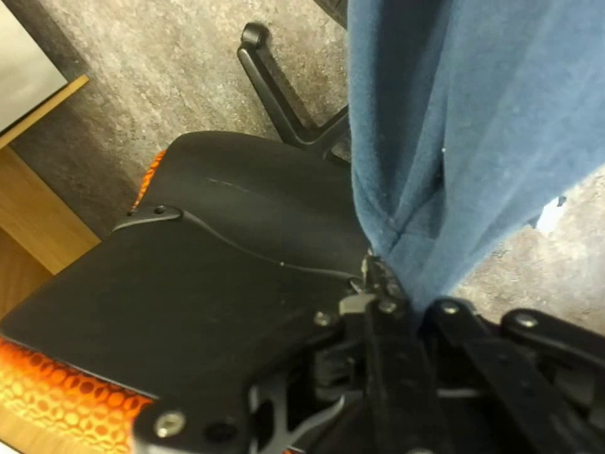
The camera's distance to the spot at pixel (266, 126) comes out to 1.28 m.
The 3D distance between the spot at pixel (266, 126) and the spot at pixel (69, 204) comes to 0.93 m.
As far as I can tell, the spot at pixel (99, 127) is 1.45 m from the camera.
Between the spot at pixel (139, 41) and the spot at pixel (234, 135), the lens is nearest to the spot at pixel (234, 135).
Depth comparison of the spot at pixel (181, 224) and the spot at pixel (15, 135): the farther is the spot at pixel (15, 135).
